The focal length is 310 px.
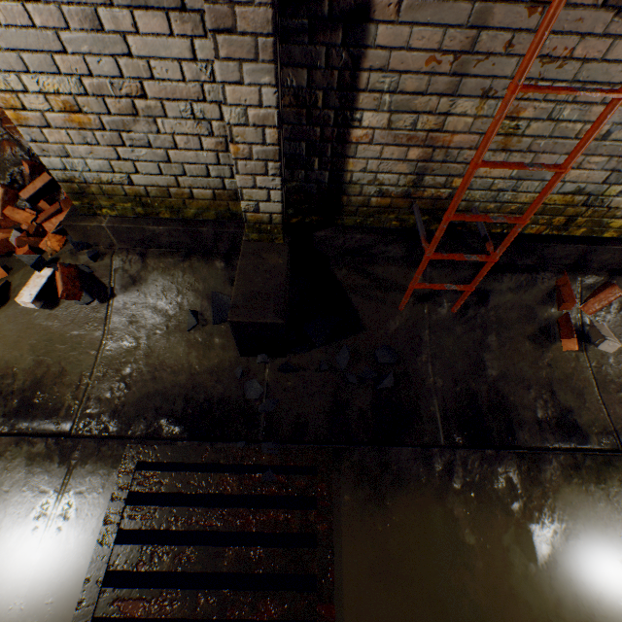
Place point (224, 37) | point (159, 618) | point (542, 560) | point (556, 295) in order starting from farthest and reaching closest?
point (556, 295) > point (542, 560) > point (159, 618) > point (224, 37)

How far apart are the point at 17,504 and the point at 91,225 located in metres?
1.90

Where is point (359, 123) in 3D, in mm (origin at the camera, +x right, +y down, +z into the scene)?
(274, -1067, 1773)

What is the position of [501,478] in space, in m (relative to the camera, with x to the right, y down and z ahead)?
(1.31, 1.16, 2.15)

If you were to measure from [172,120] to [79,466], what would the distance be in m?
2.28

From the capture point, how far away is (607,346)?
2.36 metres

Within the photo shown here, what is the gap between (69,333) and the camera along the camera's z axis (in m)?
2.38

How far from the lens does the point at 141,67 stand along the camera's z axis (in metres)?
1.56

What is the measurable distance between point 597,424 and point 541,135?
2.02 metres

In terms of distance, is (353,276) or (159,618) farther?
(353,276)

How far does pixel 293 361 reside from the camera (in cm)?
237

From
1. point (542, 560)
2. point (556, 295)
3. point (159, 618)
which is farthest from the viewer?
point (556, 295)

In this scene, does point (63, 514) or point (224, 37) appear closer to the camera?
point (224, 37)

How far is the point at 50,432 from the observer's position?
208 centimetres

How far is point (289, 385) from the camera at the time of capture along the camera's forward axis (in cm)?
229

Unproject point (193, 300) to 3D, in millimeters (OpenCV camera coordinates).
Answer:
(-927, -81, 2461)

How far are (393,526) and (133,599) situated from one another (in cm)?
154

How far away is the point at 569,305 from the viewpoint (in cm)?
246

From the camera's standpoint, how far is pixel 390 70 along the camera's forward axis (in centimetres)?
155

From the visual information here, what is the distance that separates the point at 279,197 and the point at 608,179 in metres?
2.16

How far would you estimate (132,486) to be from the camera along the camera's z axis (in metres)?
2.01

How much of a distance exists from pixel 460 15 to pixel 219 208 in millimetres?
1717
